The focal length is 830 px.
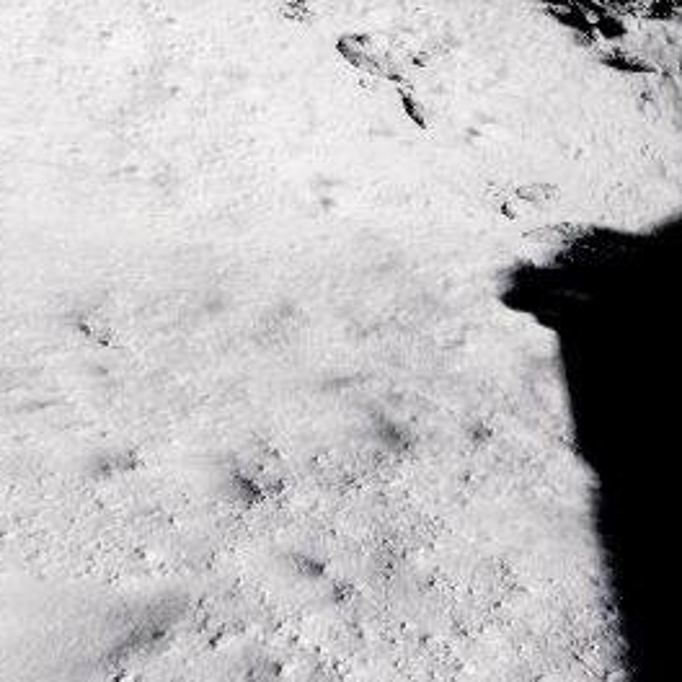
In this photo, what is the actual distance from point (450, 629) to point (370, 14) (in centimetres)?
2978

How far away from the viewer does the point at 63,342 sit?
1015cm

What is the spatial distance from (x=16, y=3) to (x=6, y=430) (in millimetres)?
17640

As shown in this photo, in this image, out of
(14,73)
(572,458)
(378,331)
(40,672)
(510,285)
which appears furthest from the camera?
(14,73)

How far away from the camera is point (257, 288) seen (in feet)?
44.2

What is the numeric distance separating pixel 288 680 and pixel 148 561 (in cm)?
155

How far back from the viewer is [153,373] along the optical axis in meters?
9.85

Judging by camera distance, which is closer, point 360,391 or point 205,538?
point 205,538

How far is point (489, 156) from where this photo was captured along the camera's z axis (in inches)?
978

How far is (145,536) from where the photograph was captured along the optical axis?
6366 mm

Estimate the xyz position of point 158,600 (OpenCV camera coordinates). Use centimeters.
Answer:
(-103, 153, 553)

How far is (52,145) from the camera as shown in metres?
16.7

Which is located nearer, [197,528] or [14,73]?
[197,528]

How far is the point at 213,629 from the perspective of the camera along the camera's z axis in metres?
5.29

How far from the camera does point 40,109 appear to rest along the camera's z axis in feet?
58.8

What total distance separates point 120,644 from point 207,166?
14795mm

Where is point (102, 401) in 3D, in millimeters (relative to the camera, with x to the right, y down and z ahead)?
(-2211, 525, 8705)

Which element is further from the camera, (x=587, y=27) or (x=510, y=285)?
(x=587, y=27)

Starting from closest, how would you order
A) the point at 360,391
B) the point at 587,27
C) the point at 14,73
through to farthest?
1. the point at 360,391
2. the point at 14,73
3. the point at 587,27

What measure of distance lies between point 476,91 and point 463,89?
49 centimetres

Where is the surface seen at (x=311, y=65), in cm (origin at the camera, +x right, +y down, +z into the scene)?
(-87, -890, 2637)

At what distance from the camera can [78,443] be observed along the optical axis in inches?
302

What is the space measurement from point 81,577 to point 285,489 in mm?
2223
